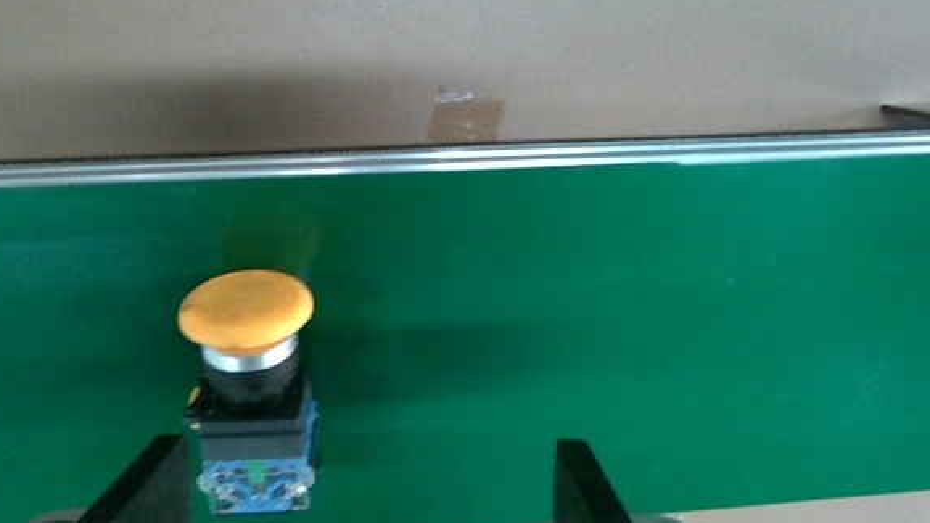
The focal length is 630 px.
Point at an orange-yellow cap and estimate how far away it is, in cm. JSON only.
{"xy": [245, 311], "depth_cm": 18.8}
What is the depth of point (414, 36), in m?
0.248
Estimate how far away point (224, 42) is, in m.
0.243
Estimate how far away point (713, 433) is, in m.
0.242
